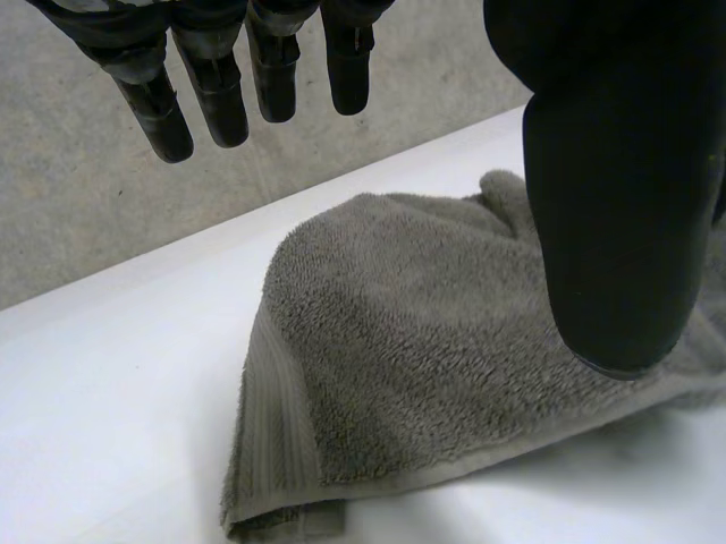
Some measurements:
**Question:** What depth does the camera see point (110, 240) at?
**Answer:** 68.5 centimeters

**Question:** What depth does the camera see point (148, 239) at?
**Answer:** 70.9 centimeters

**Question:** What depth does the camera see point (463, 62) at?
**Answer:** 87.8 centimeters

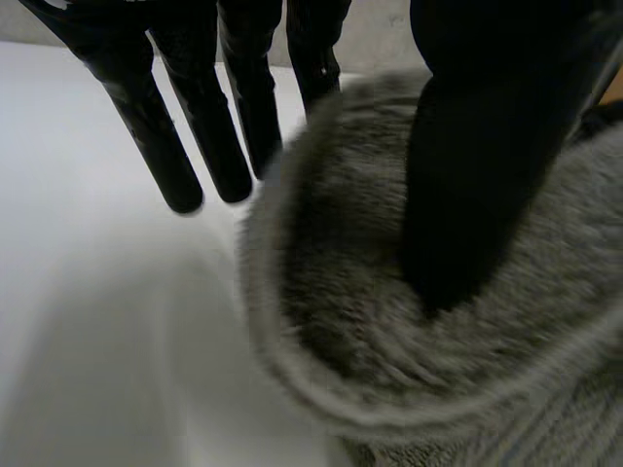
**Question:** What depth does the camera see point (93, 98) at?
**Answer:** 40.7 centimeters

**Question:** What depth does the camera see point (1, 268) at?
**Answer:** 21.1 centimeters

**Question:** What depth does the camera see point (94, 118) at?
**Answer:** 36.9 centimeters

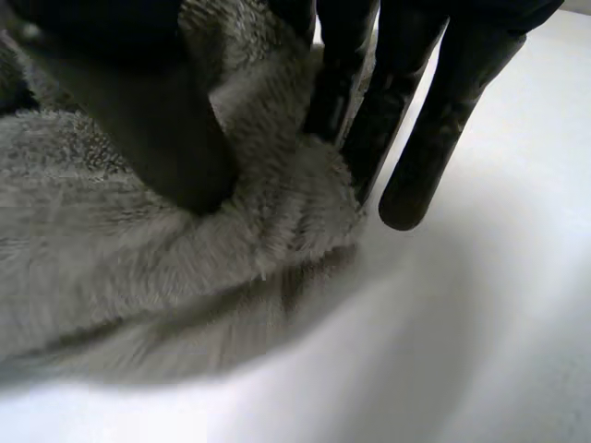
**Question:** What depth does the camera see point (540, 41) at?
**Answer:** 41.3 centimeters

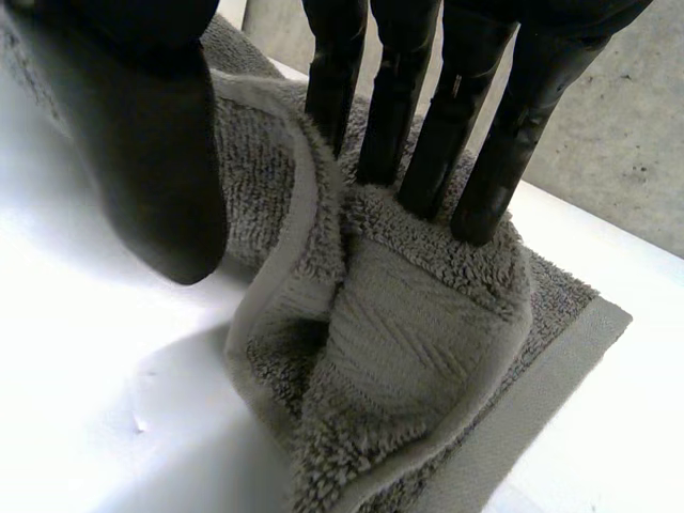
**Question:** What depth does the camera see point (99, 450) at?
**Answer:** 10.3 centimeters

